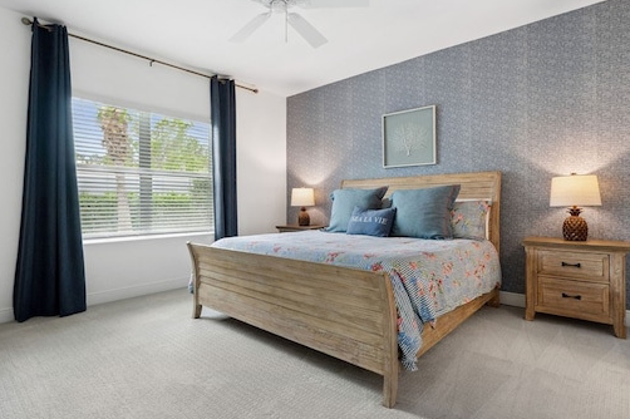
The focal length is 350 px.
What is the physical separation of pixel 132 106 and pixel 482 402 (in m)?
3.94

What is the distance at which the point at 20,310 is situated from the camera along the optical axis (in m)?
2.92

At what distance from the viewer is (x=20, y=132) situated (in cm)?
300

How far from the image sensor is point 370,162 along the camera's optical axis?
438 cm

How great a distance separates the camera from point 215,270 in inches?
113

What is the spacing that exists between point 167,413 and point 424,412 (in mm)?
1239

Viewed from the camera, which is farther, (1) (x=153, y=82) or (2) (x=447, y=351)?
(1) (x=153, y=82)

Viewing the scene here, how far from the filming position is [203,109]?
431 cm

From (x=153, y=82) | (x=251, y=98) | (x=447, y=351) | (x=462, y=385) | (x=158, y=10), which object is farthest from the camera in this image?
(x=251, y=98)

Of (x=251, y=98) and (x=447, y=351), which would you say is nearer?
(x=447, y=351)

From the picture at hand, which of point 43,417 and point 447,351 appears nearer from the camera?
point 43,417

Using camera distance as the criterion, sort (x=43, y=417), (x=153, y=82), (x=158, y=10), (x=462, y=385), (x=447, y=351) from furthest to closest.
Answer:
1. (x=153, y=82)
2. (x=158, y=10)
3. (x=447, y=351)
4. (x=462, y=385)
5. (x=43, y=417)

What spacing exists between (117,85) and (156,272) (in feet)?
6.68

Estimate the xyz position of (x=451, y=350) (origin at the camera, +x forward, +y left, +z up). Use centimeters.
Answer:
(241, -91, -95)

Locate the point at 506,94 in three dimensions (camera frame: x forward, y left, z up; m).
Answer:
(3.39, -1.82, 1.10)

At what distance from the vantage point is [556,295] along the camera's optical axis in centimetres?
282

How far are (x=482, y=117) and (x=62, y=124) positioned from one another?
13.0 ft

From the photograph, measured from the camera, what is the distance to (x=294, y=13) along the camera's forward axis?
2821mm

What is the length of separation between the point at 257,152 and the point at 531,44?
11.0 ft

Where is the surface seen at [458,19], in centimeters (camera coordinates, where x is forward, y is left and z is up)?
(311, -126, 167)

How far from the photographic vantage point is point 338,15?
303 cm

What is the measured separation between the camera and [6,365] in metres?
2.16

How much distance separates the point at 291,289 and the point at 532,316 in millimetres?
2079
